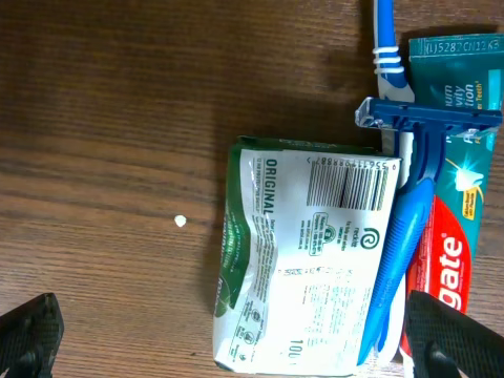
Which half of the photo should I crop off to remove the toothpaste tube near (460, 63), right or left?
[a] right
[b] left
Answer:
a
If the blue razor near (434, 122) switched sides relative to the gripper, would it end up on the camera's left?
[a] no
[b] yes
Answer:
b
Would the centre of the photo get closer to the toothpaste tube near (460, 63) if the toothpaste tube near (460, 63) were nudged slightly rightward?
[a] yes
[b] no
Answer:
b
